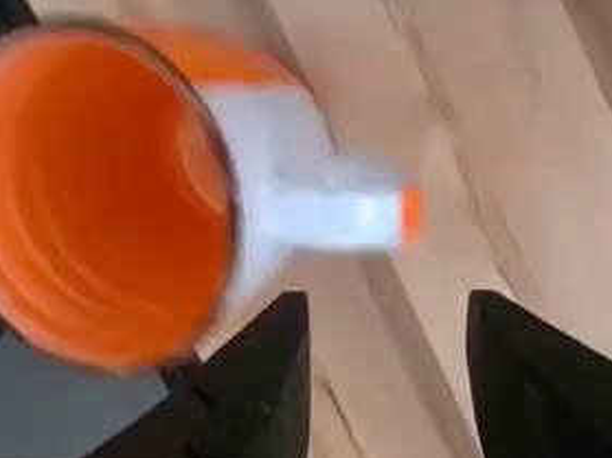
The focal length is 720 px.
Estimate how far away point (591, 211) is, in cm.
23.5
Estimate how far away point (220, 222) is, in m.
0.250
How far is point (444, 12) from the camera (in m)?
0.238
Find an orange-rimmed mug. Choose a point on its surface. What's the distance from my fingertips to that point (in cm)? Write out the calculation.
Where the fingertips would meet: pixel (391, 323), depth: about 10.9 cm
Orange-rimmed mug: pixel (141, 169), depth: about 23.6 cm
Ahead = object depth - fingertip depth = 23.6 - 10.9 = 12.7 cm
Right of the fingertips: about -7.1 cm
Down from the fingertips: about -2.9 cm
Straight-line distance = sqrt(ahead^2 + right^2 + down^2) = sqrt(12.7^2 + (-7.1)^2 + (-2.9)^2) = 14.8 cm
